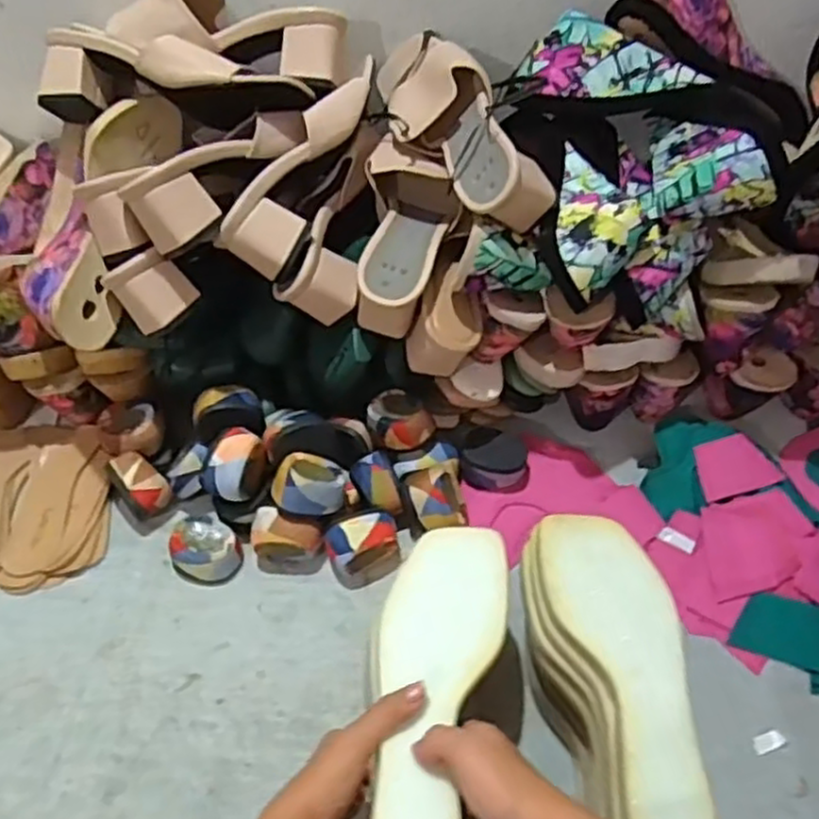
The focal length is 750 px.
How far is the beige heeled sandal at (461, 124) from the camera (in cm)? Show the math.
Edges: (392, 52), (549, 210)
True size ~ 19.0 cm
Size in the image = sqrt((549 - 392)**2 + (210 - 52)**2) = 223 px
Distance from the camera = focal length * true size / size in the image = 750 * 19.0 / 223 = 63.9 cm
